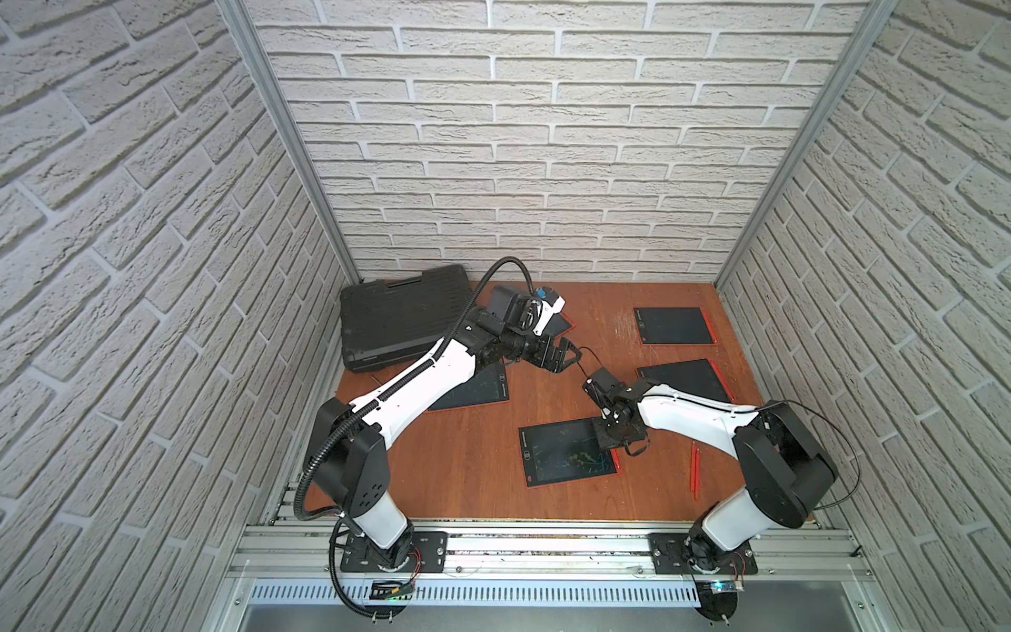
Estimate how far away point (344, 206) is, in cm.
105.7
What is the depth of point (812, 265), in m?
0.881
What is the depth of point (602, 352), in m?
1.072
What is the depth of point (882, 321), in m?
0.707
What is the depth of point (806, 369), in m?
0.895
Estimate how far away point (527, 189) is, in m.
1.021
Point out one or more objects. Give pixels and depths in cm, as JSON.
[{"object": "black plastic tool case", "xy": [394, 319], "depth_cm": 106.4}]
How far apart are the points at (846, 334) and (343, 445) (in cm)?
95.5
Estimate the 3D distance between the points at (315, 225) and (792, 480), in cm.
114.2
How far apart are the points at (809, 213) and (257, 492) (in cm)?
139.1
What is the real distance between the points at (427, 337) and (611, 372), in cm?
49.8
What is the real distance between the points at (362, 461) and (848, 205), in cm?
100.2
